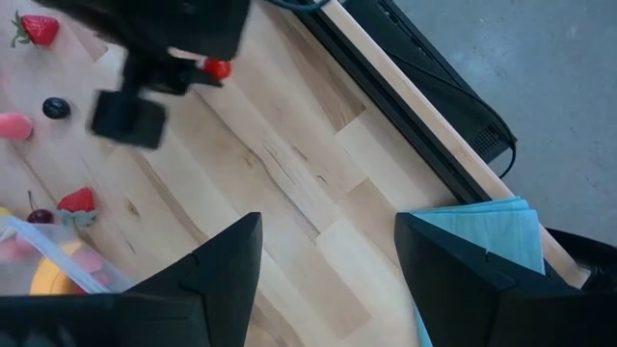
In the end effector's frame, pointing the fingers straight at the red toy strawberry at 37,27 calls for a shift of 0.318 m to the left and 0.085 m up.
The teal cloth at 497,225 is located 0.239 m from the end effector's fingertips.
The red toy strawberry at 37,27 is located 0.442 m from the end effector's fingertips.
